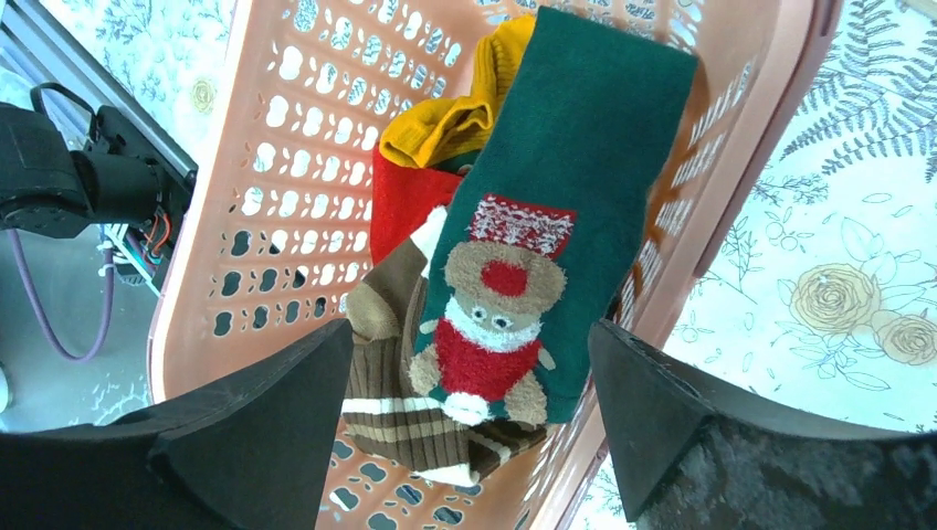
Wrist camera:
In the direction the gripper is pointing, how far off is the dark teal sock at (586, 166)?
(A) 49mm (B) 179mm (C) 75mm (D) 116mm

(C) 75mm

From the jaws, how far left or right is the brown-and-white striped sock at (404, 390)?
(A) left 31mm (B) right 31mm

(A) left 31mm

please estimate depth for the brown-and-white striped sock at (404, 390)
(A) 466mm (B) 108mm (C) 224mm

(C) 224mm

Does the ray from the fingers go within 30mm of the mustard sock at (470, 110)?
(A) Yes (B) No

(A) Yes

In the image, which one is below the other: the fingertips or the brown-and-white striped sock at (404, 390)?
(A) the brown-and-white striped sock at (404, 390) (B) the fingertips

(A) the brown-and-white striped sock at (404, 390)

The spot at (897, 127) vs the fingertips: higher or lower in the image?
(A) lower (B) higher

(B) higher

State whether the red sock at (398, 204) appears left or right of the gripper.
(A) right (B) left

(B) left

